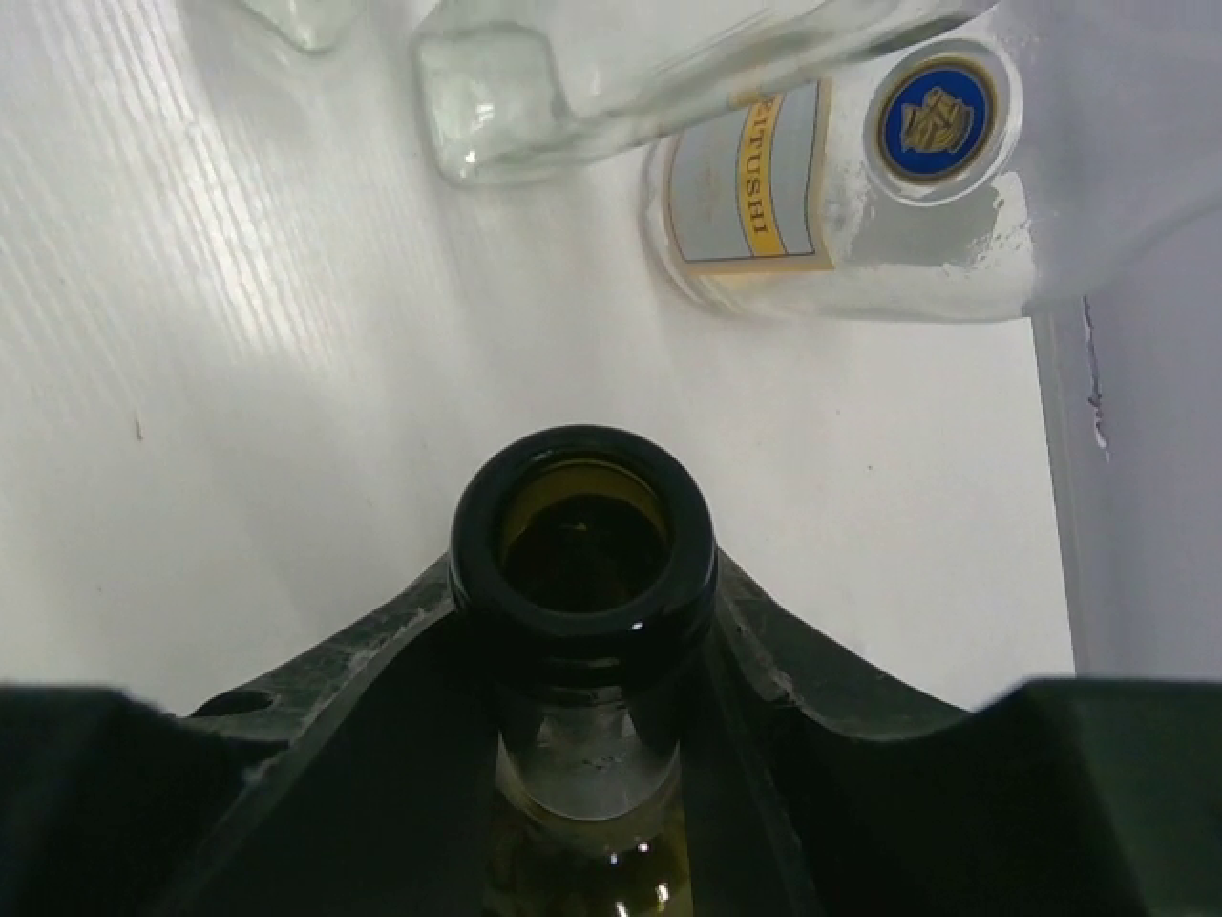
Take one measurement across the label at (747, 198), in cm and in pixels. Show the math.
True size ≈ 4.9 cm
Opposite edges: (747, 108), (748, 273)
Apparent size = √((748 − 747)² + (273 − 108)²) = 165 px
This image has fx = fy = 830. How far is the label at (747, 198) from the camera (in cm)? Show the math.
Distance from the camera = focal length × true size / apparent size = 830 × 4.9 / 165 = 24.6 cm
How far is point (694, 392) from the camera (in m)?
0.334
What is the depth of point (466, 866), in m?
0.108
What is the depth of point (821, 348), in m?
0.360
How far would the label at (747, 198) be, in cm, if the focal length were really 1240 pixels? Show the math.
Distance from the camera = focal length × true size / apparent size = 1240 × 4.9 / 165 = 36.8 cm
